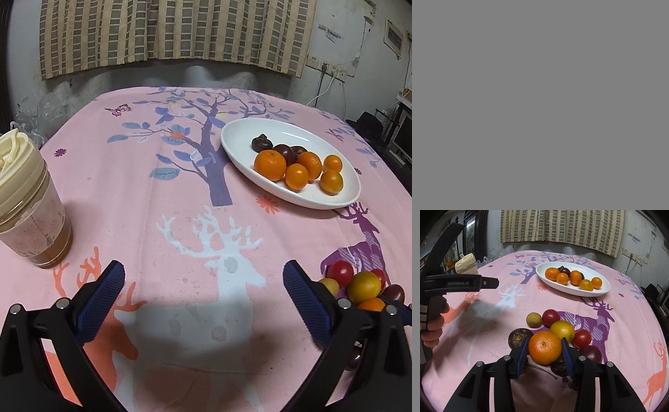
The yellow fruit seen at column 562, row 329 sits 129 mm from the camera.
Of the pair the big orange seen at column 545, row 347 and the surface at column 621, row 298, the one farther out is the surface at column 621, row 298.
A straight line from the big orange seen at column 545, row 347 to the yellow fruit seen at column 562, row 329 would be 39 mm long.
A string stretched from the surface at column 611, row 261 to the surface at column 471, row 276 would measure 1228 mm.
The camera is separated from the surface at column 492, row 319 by 175 mm.
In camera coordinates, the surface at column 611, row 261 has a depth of 761 mm.
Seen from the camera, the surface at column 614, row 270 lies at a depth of 490 mm.
